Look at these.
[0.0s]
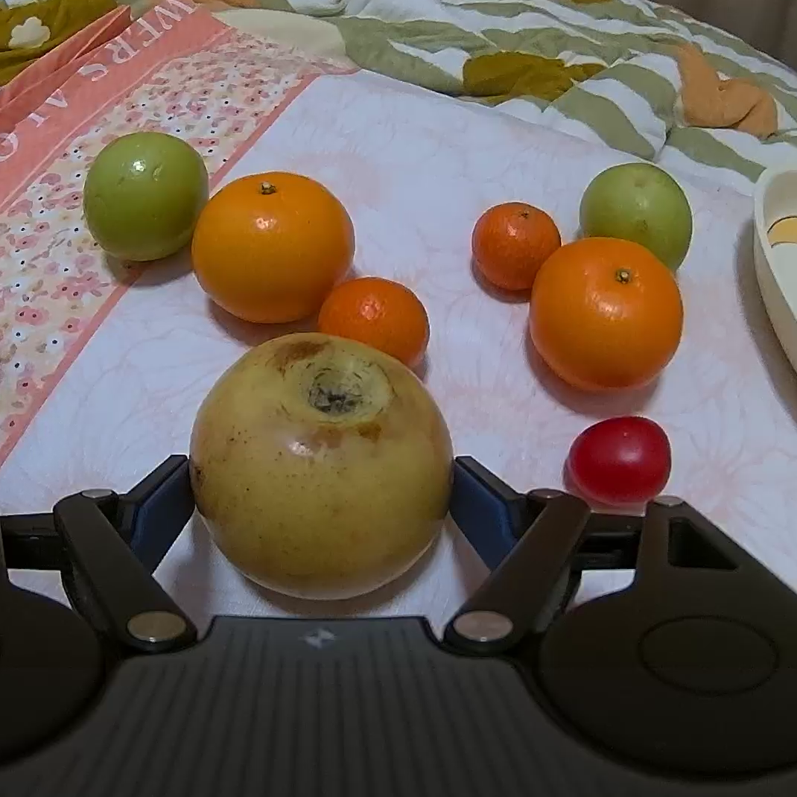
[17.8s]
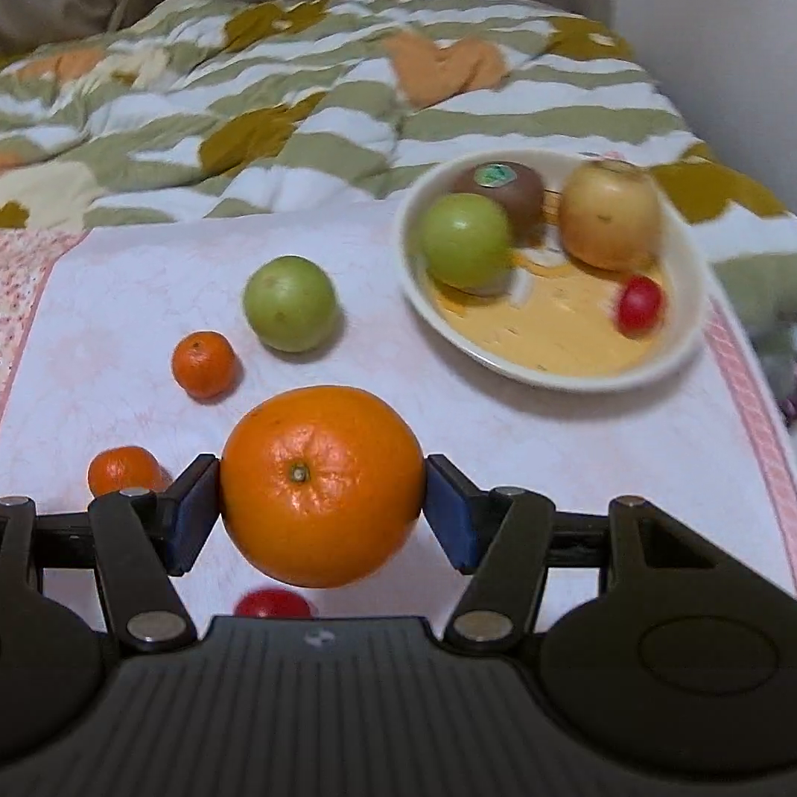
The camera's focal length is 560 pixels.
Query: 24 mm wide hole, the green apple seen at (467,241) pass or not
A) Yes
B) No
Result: B
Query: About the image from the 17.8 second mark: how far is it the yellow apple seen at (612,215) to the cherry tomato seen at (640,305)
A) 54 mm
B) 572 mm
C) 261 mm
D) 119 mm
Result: A
